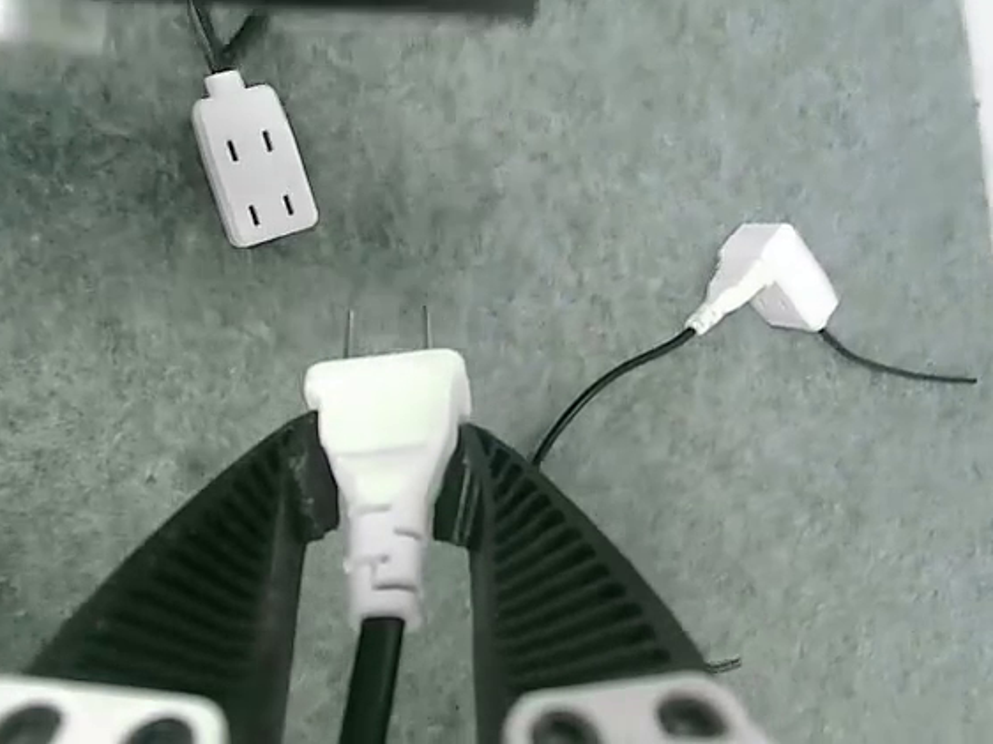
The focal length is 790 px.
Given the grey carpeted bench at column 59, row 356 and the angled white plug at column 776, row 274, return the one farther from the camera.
The angled white plug.

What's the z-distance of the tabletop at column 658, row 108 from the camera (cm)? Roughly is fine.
34 centimeters.

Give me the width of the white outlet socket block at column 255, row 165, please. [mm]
30 millimeters.

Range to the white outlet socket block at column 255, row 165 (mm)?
264 millimeters.

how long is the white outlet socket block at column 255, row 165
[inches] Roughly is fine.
2 inches.

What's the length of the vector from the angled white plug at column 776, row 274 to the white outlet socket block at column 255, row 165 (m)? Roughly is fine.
0.21 meters.

